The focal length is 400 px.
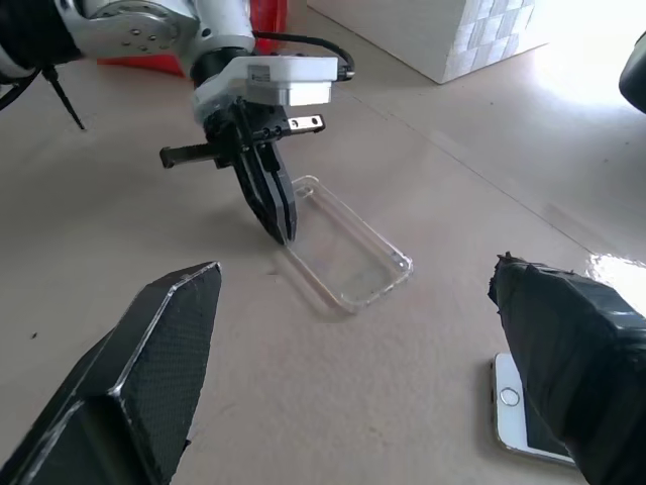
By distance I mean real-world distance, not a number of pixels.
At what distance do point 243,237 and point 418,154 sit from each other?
0.573 feet

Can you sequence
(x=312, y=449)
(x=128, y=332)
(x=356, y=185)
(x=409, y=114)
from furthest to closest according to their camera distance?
(x=409, y=114), (x=356, y=185), (x=312, y=449), (x=128, y=332)

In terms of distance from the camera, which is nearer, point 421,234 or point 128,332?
point 128,332

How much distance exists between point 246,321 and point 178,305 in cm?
17.5

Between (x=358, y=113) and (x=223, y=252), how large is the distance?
0.206 metres

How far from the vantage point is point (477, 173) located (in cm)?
34.0

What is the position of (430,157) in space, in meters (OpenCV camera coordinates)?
(0.100, -0.075, 0.352)

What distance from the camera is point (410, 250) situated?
0.932 feet

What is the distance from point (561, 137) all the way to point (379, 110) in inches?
7.08

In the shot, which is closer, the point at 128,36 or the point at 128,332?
the point at 128,332

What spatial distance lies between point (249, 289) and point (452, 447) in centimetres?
14.9

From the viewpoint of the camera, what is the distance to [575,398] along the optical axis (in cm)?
6.9

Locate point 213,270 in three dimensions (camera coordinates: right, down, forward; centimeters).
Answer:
(-2.6, 0.7, 9.9)

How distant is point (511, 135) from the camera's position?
0.382m

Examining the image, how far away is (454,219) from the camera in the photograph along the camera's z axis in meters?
0.302

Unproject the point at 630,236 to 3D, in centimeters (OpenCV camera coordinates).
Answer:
(23.3, -0.4, 29.2)

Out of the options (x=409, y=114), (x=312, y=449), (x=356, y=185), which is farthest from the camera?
(x=409, y=114)

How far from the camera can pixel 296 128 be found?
0.282 m

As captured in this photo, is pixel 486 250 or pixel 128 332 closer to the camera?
pixel 128 332

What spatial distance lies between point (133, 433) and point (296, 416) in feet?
0.538

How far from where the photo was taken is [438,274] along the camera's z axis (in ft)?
0.886

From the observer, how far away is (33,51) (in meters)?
0.261

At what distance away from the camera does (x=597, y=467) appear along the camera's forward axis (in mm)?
66
